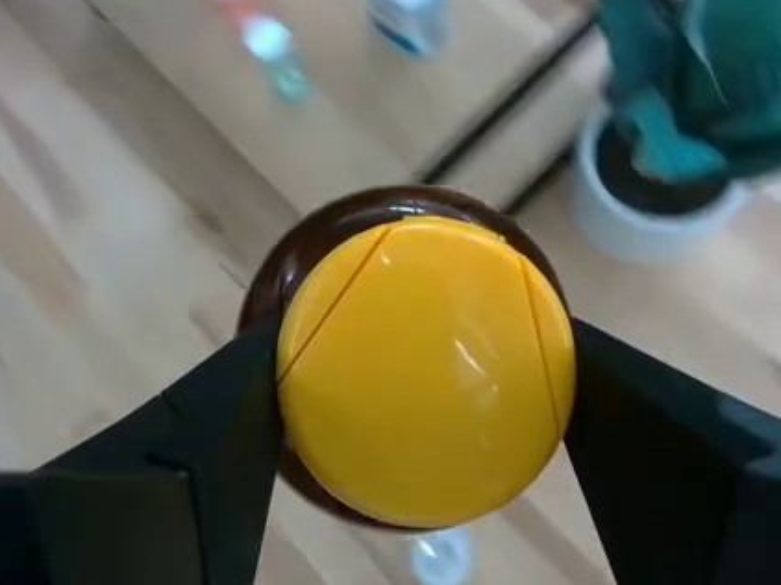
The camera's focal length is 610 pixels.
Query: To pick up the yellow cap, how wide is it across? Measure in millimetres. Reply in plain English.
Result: Around 45 mm, I'd say.
